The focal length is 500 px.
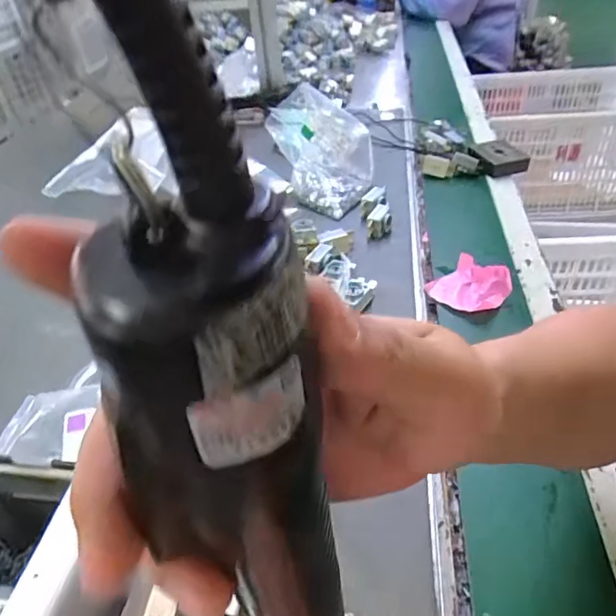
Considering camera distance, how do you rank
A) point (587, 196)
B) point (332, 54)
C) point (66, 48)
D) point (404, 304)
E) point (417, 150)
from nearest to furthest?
1. point (404, 304)
2. point (417, 150)
3. point (332, 54)
4. point (587, 196)
5. point (66, 48)

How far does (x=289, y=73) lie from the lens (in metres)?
1.10

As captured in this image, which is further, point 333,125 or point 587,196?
point 587,196

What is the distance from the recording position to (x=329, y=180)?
695 millimetres

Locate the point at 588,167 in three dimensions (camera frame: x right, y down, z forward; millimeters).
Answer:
(802, -402, 1442)

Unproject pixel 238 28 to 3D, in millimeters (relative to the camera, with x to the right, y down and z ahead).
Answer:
(-150, -605, 1090)

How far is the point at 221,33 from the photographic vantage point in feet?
3.75

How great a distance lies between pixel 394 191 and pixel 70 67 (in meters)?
2.12

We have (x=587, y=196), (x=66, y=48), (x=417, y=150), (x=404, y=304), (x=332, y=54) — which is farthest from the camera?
(x=66, y=48)

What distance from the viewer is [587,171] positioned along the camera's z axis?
1448mm

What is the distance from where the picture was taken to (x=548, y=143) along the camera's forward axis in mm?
1410

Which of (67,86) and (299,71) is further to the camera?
(67,86)

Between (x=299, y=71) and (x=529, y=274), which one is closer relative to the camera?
(x=529, y=274)

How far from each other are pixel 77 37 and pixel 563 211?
2.03 metres

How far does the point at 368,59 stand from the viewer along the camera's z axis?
1294 millimetres

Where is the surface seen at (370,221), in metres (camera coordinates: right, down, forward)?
(0.077, -0.107, 0.626)

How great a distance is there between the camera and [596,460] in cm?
29.5

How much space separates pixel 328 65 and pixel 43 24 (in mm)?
1559

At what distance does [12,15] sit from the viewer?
2076 mm

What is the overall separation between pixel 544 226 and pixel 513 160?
0.78m

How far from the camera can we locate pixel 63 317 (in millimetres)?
550

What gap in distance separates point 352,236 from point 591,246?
20.45 inches

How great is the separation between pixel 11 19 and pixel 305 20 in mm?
1544
